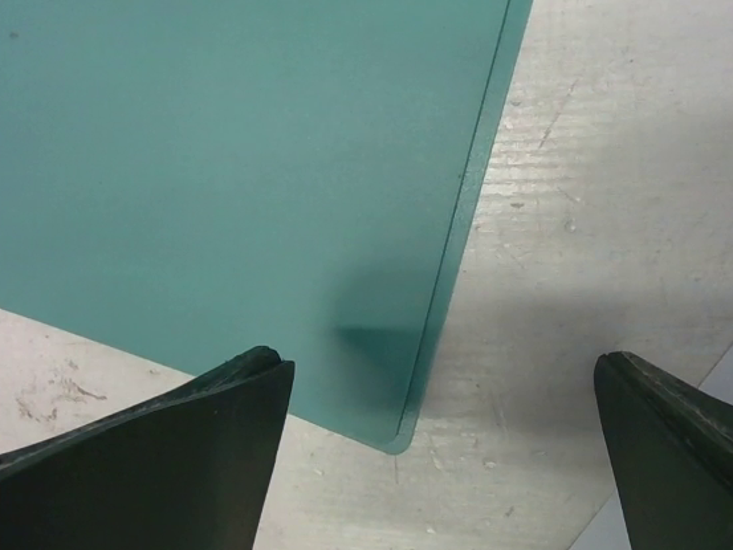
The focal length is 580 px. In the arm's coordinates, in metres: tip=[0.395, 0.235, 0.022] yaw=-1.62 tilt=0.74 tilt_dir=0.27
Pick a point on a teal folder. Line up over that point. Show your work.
Teal folder: at (194, 145)
Going straight down, the gripper lands at: (454, 348)
Error right in the picture ≈ -0.080 m
Error up in the picture ≈ 0.057 m
Picture right, in the arm's axes = (cos(yaw), sin(yaw)) = (cos(-1.62), sin(-1.62)) = (-0.049, -0.999)
Picture up, in the arm's axes = (-sin(yaw), cos(yaw)) = (0.999, -0.049)
Move = error right * picture right + error up * picture up = -0.080 * (-0.049, -0.999) + 0.057 * (0.999, -0.049) = (0.061, 0.077) m
Target = tip + move = (0.395, 0.235) + (0.061, 0.077) = (0.456, 0.312) m
Length of the move = sqrt(0.061^2 + 0.077^2) = 0.098 m
Lined up already (within 0.02 m)? 0.098 >= 0.02, so no
